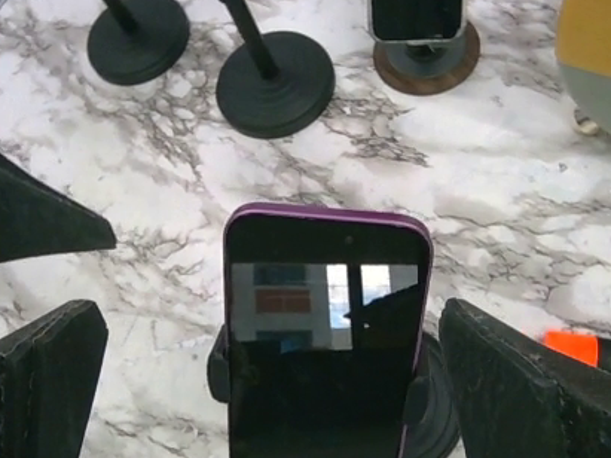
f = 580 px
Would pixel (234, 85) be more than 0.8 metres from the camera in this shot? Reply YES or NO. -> NO
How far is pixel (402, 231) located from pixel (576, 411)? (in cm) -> About 11.3 centimetres.
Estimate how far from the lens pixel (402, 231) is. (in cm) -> 18.9 centimetres from the camera.
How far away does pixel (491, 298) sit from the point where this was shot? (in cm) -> It's 43.6 centimetres away.
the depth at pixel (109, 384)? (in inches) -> Its depth is about 18.6 inches.
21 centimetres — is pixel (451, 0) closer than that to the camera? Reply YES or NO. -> NO
